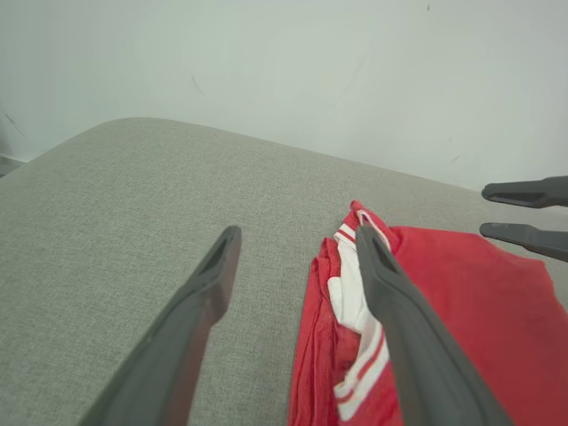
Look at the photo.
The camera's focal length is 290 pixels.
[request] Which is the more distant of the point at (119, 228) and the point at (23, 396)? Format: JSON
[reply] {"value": "point at (119, 228)"}
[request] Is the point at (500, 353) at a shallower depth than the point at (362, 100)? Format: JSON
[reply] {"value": true}
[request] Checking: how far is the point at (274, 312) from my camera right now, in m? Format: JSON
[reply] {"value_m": 0.199}
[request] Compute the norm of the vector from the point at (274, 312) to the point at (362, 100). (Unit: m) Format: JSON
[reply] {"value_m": 0.474}
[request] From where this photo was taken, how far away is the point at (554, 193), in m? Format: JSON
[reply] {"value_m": 0.129}
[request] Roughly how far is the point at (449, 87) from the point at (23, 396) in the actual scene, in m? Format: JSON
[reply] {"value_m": 0.663}
